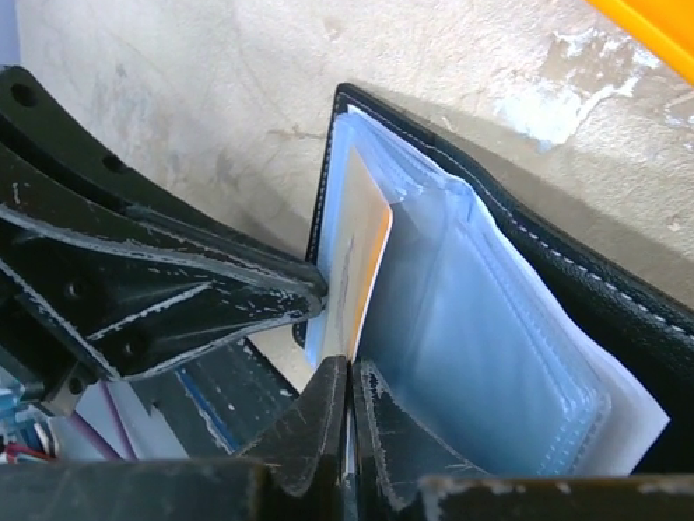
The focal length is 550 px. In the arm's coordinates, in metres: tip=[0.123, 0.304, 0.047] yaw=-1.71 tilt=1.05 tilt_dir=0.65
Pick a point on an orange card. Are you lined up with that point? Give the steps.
Orange card: pixel (368, 247)
Going straight down, the gripper lands at: (407, 354)
Error right in the picture ≈ -0.001 m
Error up in the picture ≈ 0.032 m
Picture right, in the arm's axes = (cos(yaw), sin(yaw)) = (cos(-1.71), sin(-1.71)) = (-0.139, -0.990)
Picture up, in the arm's axes = (-sin(yaw), cos(yaw)) = (0.990, -0.139)
Move = error right · picture right + error up · picture up = -0.001 · (-0.139, -0.990) + 0.032 · (0.990, -0.139) = (0.032, -0.003) m
Target = tip + move = (0.123, 0.304) + (0.032, -0.003) = (0.155, 0.301) m
Distance to move = √(0.032² + (-0.003)²) = 0.032 m
Lined up (within 0.02 m)? 0.032 ≥ 0.02, so no
